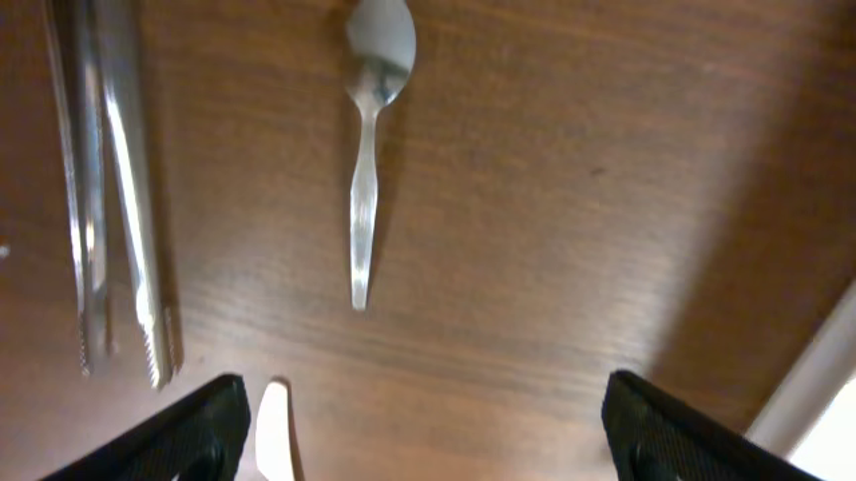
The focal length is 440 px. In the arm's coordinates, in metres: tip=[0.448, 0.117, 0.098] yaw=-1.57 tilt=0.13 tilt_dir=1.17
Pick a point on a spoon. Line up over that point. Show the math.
Spoon: at (381, 32)
Where the gripper would land: (455, 223)
Error right in the image ≈ -0.031 m
Error up in the image ≈ 0.076 m
Image right, in the arm's axes = (cos(yaw), sin(yaw)) = (cos(-1.57), sin(-1.57)) = (0.001, -1.000)
Image up, in the arm's axes = (-sin(yaw), cos(yaw)) = (1.000, 0.001)
Move = error right · image right + error up · image up = -0.031 · (0.001, -1.000) + 0.076 · (1.000, 0.001) = (0.076, 0.031) m
New position = tip + move = (0.448, 0.117) + (0.076, 0.031) = (0.524, 0.148) m
Length of the move = √(0.076² + 0.031²) = 0.082 m
Lined up before moving (within 0.02 m)? 0.082 ≥ 0.02, so no
